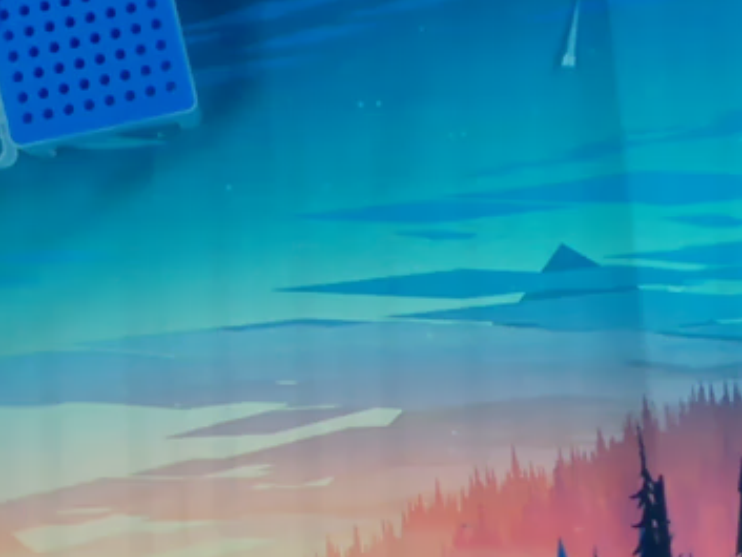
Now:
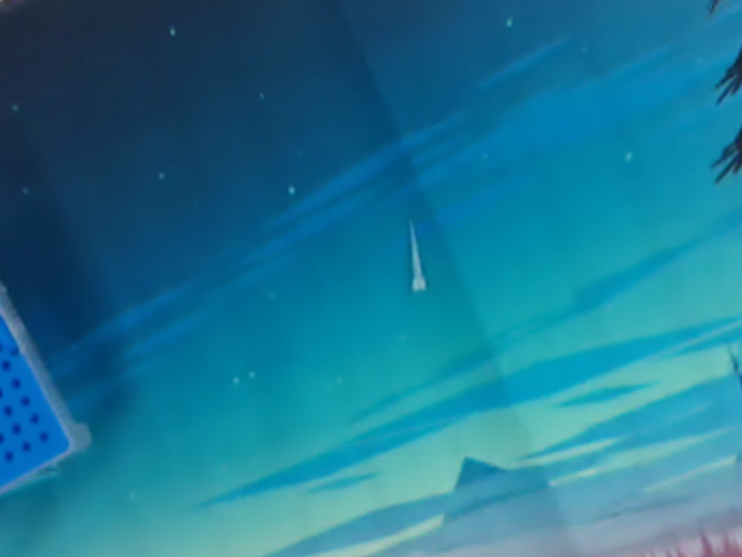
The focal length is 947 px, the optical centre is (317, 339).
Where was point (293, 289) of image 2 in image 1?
[443, 30]
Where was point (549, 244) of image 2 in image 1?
[703, 61]
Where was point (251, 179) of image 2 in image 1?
out of view
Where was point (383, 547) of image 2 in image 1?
[458, 307]
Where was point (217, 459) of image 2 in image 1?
[321, 176]
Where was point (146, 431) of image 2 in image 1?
[258, 128]
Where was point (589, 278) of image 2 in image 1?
[730, 105]
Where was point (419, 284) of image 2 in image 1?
[568, 62]
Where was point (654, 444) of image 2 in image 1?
out of view
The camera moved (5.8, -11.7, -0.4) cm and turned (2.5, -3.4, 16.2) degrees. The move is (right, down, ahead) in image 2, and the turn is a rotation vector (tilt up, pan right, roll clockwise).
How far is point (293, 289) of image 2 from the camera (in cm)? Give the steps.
In image 1: (443, 30)
Lens distortion: small
Without the rotation = (443, 30) rotated by (-2.5, 3.4, -16.2) degrees = (413, 42)
Disparity in y = 42 - 289 = -247 px
Pixels from centre = 42 - 339 = -297 px
Depth = (focal length * move down - pixels from centre * move ahead) / disparity = (947 * (-11.7) - (-297) * (-0.4)) / (-247) = (-11079.9 - 118.8) / (-247) = -11198.7 / (-247) = 45.3 cm
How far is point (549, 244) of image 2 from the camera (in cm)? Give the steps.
In image 1: (703, 61)
Lens distortion: small
Without the rotation = (703, 61) rotated by (-2.5, 3.4, -16.2) degrees = (674, -6)
Disparity in y = -6 - 244 = -250 px
Pixels from centre = -6 - 339 = -345 px
Depth = (focal length * move down - pixels from centre * move ahead) / disparity = (947 * (-11.7) - (-345) * (-0.4)) / (-250) = (-11079.9 - 138) / (-250) = -11217.9 / (-250) = 44.9 cm
